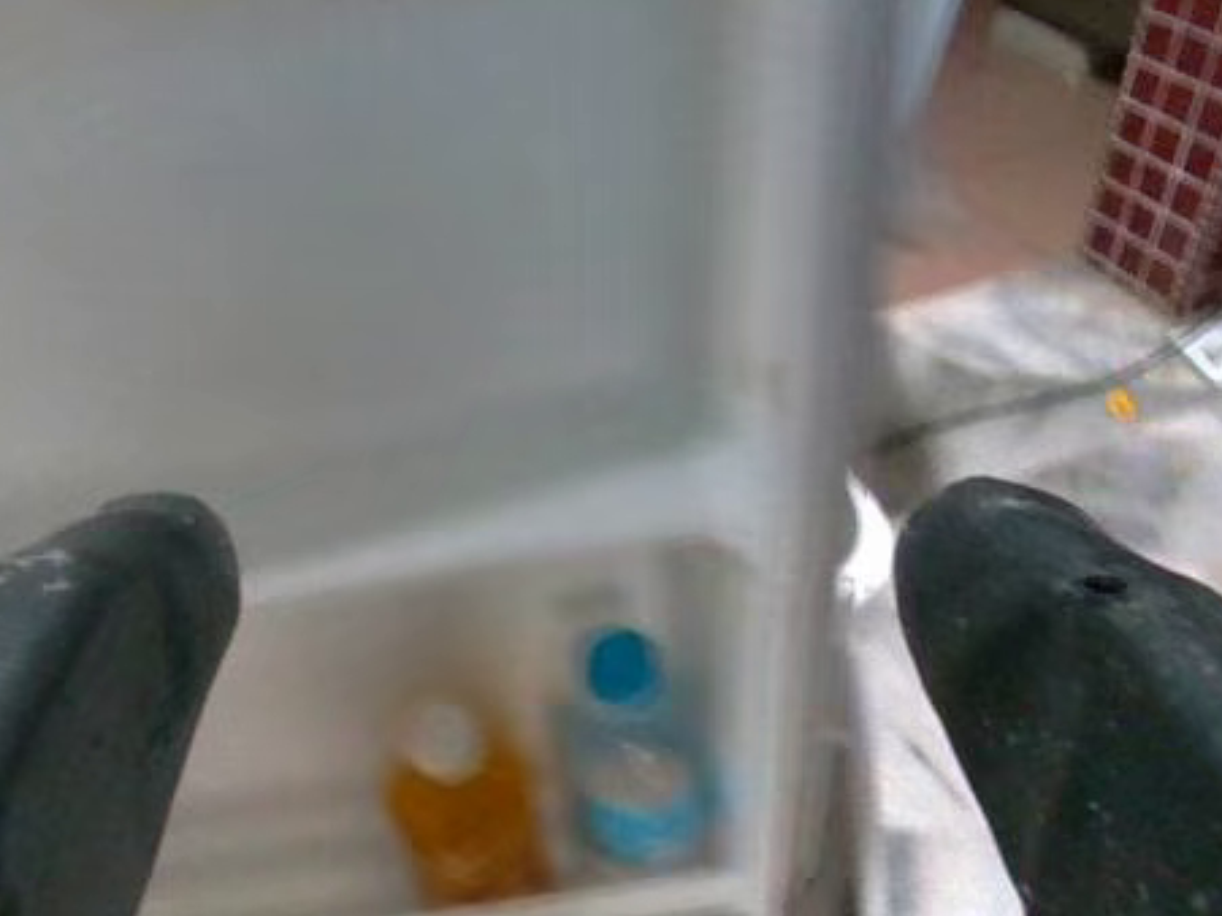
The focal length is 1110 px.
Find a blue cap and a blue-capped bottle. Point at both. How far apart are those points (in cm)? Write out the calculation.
Blue cap: at (621, 665), depth ≈ 46.1 cm
Blue-capped bottle: at (635, 746), depth ≈ 47.6 cm
Gap across the image ≈ 3.8 cm
Depth gap = 47.6 − 46.1 = 1.5 cm
Straight-line distance = √(gap across the image² + depth gap²) = √(3.8² + 1.5²) = 4.1 cm
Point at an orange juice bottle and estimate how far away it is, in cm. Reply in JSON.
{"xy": [459, 792], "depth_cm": 48.3}
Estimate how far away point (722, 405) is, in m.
0.325
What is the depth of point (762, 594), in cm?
35.2
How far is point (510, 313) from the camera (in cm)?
34.4
